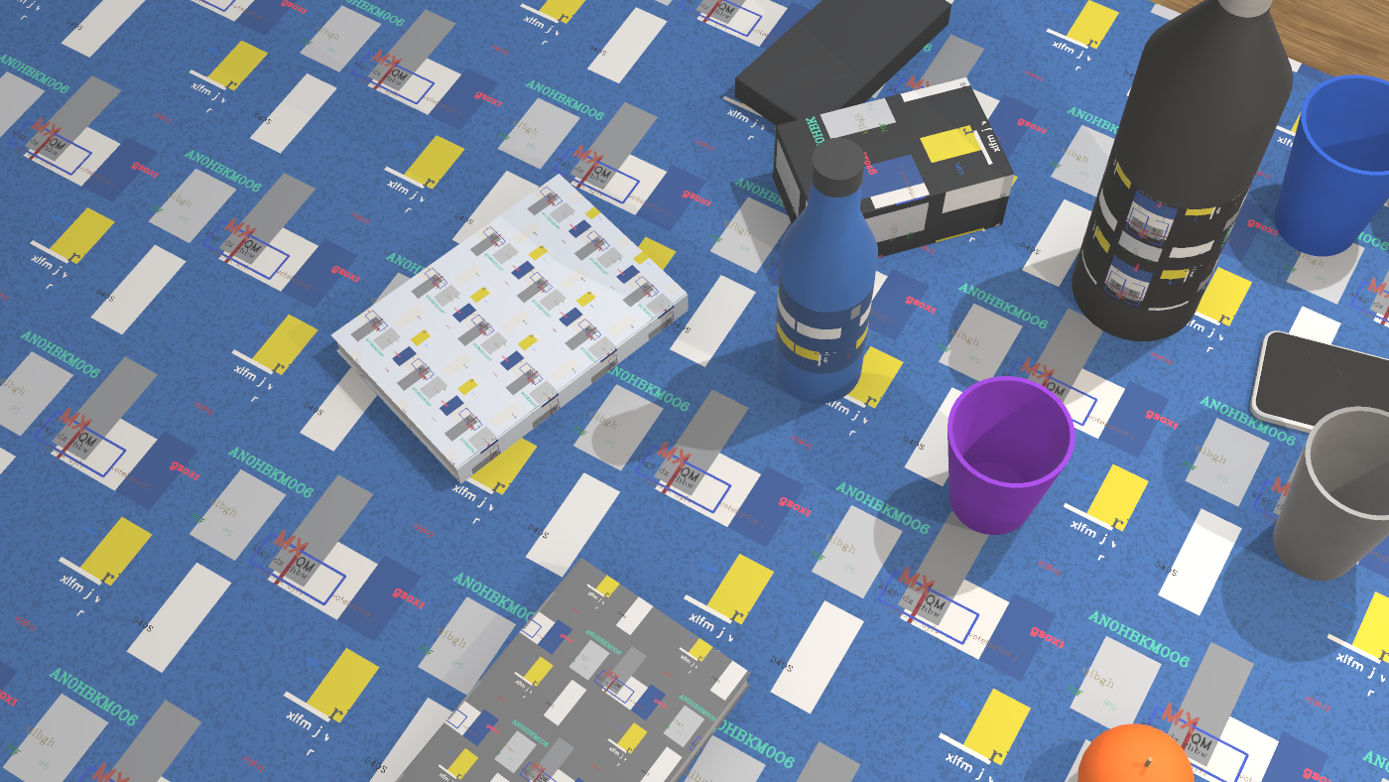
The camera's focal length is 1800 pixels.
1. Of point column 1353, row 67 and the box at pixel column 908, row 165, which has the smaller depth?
box at pixel column 908, row 165
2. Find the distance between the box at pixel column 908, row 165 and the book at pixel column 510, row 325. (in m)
0.29
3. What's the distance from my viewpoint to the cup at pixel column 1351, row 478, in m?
1.13
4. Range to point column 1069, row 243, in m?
1.27
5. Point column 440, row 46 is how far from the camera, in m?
1.37
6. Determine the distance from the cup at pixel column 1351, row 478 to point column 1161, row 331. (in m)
0.16
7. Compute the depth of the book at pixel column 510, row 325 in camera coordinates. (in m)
1.22
